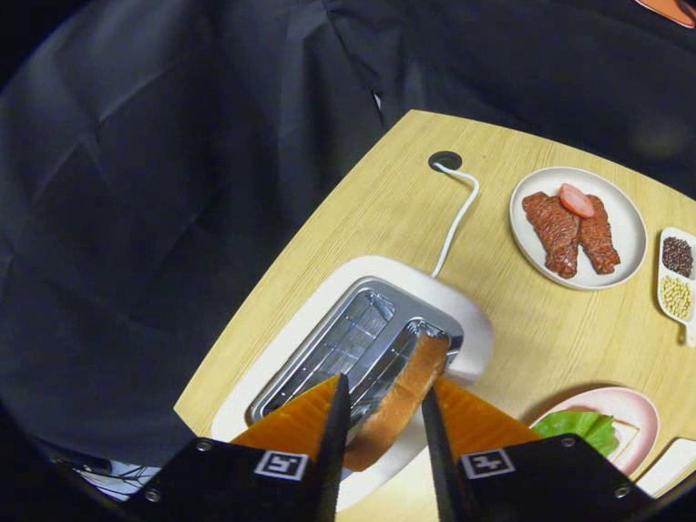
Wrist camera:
Query: I'd like the distance from the camera to the white toaster @ (306, 333). I need it in centimetres. Roughly is fine. Answer in a sentence.
Result: The depth is 19 cm.
Query: Can you tell how far the wooden table @ (571, 338) is from the camera (centimetres)? Roughly is fine. Tell me briefly.
Result: Roughly 26 cm from the viewpoint.
Query: How far away does the surface at (179, 330) sit from the point where this was shot (centimetres)? Roughly is fine. Tell me briefly.
Result: Depth: 76 cm.
Query: Is the leafy greens @ (581, 425) at less than 13 cm from the camera?
Result: No.
Query: Report the depth value at the white plate @ (620, 201). I need it in centimetres. Roughly is fine. Tell me briefly.
Result: Depth: 29 cm.
